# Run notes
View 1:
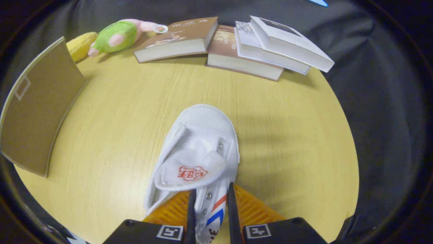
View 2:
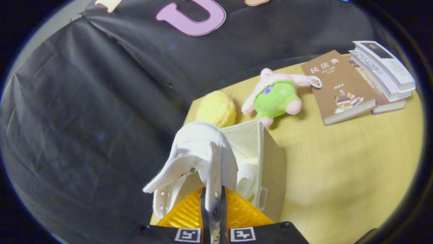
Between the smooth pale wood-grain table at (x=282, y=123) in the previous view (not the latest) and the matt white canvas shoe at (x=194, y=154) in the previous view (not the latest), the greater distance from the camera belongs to the smooth pale wood-grain table.
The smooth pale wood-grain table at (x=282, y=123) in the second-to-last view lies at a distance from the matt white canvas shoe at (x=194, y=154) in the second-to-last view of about 6.9 inches.
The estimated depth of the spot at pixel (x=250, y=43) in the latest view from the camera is 24.5 inches.
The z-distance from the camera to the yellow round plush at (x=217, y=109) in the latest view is 19.9 inches.
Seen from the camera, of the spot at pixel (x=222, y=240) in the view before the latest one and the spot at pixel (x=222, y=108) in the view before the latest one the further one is the spot at pixel (x=222, y=108) in the view before the latest one.
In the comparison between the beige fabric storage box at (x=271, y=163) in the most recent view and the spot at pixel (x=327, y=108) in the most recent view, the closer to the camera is the beige fabric storage box at (x=271, y=163) in the most recent view.
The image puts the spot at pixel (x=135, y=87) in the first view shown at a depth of 10.1 inches.
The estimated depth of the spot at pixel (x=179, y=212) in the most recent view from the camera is 3.4 inches.
